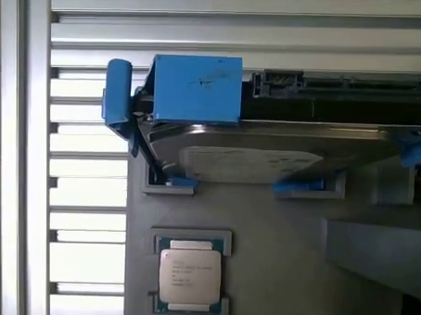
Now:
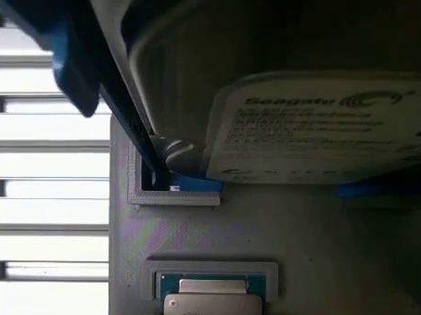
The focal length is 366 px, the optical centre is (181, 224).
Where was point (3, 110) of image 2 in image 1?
[59, 131]
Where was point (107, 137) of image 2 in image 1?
[126, 150]
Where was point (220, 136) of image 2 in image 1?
[184, 160]
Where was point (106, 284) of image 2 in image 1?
[123, 245]
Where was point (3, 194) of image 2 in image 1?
[56, 186]
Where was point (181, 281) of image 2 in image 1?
[171, 241]
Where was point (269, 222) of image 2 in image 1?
[227, 206]
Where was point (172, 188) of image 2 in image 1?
[167, 183]
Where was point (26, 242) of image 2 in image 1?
[72, 217]
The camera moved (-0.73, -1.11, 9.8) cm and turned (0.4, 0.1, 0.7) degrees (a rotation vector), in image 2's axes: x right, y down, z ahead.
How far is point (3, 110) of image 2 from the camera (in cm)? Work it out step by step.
Same point in image 1: (59, 131)
Lens distortion: small
Without the rotation = (59, 131) rotated by (-0.4, -0.1, -0.7) degrees = (57, 135)
Parallax in x = 57 - 3 = 54 px
Pixels from centre = 57 - 181 = -124 px
Depth = (focal length * move right - pixels from centre * move ahead) / parallax = (366 * (-0.73) - (-124) * 9.8) / 54 = (-267.18 - (-1215.2)) / 54 = 948.02 / 54 = 17.6 cm
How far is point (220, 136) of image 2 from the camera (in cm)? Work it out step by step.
Same point in image 1: (184, 160)
Lens distortion: small
Without the rotation = (184, 160) rotated by (-0.4, -0.1, -0.7) degrees = (183, 163)
Parallax in x = 183 - 220 = -37 px
Pixels from centre = 183 - 181 = 2 px
Depth = (focal length * move right - pixels from centre * move ahead) / parallax = (366 * (-0.73) - 2 * 9.8) / (-37) = (-267.18 - 19.6) / (-37) = -286.78 / (-37) = 7.8 cm
